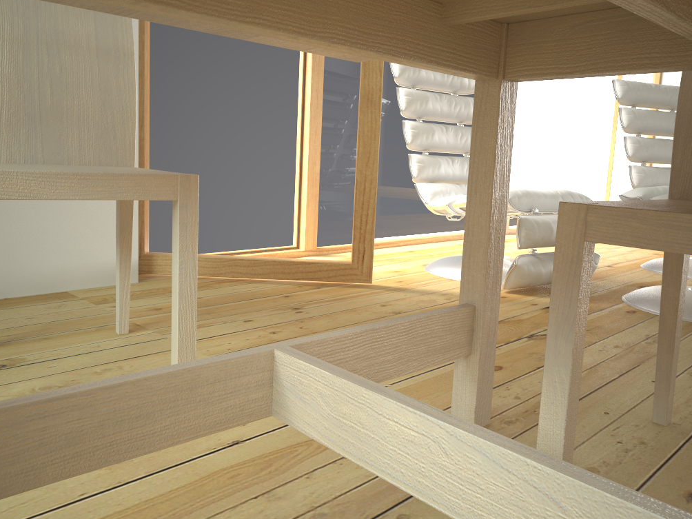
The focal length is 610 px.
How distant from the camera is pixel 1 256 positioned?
6.19ft

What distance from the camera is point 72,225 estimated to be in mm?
2029

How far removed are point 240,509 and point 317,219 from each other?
1.54 metres

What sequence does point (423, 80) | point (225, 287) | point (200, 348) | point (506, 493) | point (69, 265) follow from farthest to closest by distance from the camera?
point (423, 80)
point (225, 287)
point (69, 265)
point (200, 348)
point (506, 493)

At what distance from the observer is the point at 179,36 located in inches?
86.1

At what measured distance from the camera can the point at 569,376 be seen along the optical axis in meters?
0.85

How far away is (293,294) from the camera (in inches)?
84.9

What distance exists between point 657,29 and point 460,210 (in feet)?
5.58

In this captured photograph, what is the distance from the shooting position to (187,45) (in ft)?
7.20

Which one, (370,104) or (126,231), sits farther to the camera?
(370,104)

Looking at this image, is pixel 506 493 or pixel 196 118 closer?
pixel 506 493

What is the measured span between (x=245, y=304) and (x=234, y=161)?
588 millimetres

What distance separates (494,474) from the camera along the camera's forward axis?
0.56 metres

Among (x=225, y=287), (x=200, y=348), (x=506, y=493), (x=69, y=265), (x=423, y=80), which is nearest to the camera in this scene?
(x=506, y=493)

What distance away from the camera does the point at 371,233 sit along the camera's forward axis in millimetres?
2303

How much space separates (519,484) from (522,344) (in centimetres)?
119

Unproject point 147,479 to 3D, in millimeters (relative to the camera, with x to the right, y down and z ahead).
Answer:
(-293, 325, 913)

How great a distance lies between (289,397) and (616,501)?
41 centimetres

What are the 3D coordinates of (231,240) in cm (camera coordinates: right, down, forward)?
(-43, -7, 231)

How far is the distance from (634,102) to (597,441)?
266 centimetres

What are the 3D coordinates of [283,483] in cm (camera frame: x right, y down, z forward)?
(-9, 33, 92)

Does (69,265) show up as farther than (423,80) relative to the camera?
No

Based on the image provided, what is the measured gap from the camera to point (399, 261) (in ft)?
9.75
